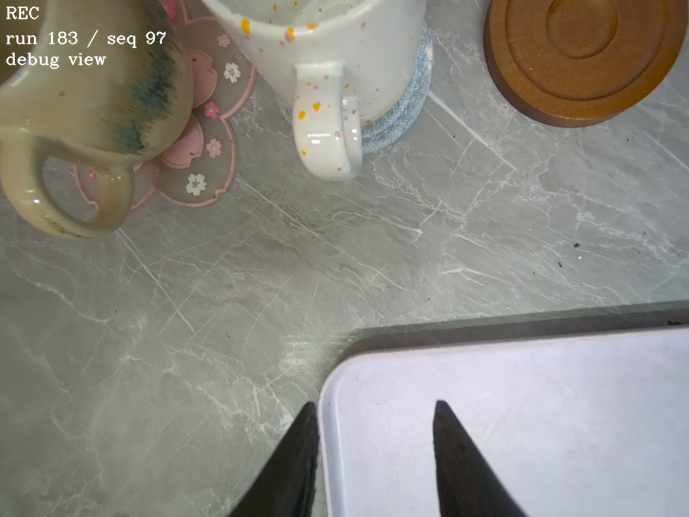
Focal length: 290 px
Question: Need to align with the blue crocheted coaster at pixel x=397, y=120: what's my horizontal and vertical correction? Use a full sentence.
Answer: The alignment correction needed for the blue crocheted coaster at pixel x=397, y=120 in the tool frame is 1.6 cm to the right and 7.6 cm up.

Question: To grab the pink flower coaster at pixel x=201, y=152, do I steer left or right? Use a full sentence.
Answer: With respect to the fingers, the pink flower coaster at pixel x=201, y=152 is located on the left.

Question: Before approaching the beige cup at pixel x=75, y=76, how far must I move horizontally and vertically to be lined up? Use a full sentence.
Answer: Lining the jaws up with the beige cup at pixel x=75, y=76 requires a translation of 12.2 cm to the left and 9.5 cm up.

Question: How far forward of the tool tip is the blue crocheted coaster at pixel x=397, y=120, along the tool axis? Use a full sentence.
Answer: Along the gripper's pointing direction, the blue crocheted coaster at pixel x=397, y=120 lies ahead of the fingertips by 13.7 cm.

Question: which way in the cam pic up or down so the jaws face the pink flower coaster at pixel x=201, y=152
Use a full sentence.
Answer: For the fingers to point right at the pink flower coaster at pixel x=201, y=152, the wrist-cam view says move up.

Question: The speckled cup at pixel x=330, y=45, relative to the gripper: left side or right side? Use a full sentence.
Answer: Relative to my fingers, the speckled cup at pixel x=330, y=45 is on my left.

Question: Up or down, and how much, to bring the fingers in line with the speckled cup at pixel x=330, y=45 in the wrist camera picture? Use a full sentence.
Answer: In the end effector frame, the vertical misalignment between the approach axis and the speckled cup at pixel x=330, y=45 is 10.2 cm up.

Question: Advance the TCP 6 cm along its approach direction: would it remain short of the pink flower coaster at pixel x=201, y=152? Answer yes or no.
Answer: yes

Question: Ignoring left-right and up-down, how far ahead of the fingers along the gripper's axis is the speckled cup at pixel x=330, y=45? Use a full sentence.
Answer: In the gripper's forward direction, the gap from the tips to the speckled cup at pixel x=330, y=45 measures 5.4 cm.

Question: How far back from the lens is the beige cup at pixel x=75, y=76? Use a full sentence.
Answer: The depth at the beige cup at pixel x=75, y=76 is 11.9 cm.

